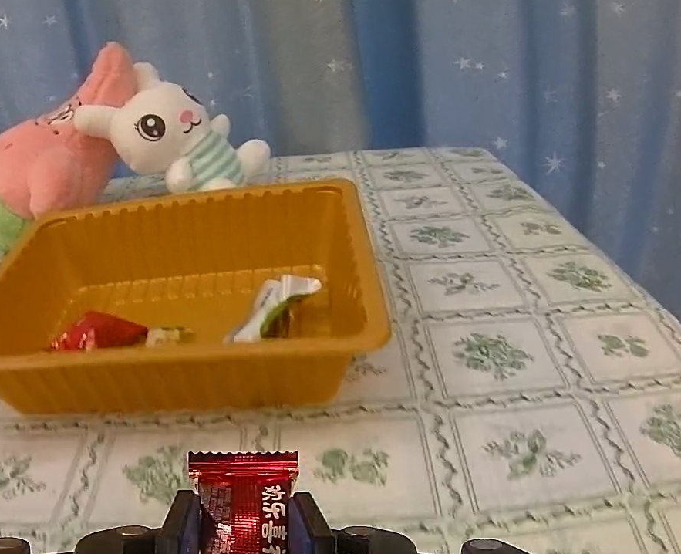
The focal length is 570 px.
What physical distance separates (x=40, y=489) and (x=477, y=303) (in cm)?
32.4

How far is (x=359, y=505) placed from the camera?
0.883 feet

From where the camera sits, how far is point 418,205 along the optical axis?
0.594m

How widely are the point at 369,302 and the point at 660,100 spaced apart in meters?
0.673

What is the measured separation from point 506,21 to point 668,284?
1.546 feet

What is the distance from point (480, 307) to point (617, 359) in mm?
108

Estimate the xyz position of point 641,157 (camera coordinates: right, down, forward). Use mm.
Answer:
(455, -192, 774)

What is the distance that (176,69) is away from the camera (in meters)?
0.826

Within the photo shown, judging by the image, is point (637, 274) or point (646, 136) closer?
point (646, 136)

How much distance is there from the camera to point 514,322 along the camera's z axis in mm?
403

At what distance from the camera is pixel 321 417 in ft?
1.075

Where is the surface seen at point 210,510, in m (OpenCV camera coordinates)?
(-0.031, 0.058, 0.132)

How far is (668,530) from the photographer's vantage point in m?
0.240

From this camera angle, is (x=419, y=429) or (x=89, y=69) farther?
(x=89, y=69)

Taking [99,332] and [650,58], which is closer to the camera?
[99,332]

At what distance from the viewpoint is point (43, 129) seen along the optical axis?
535mm

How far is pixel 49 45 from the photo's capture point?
0.839 metres
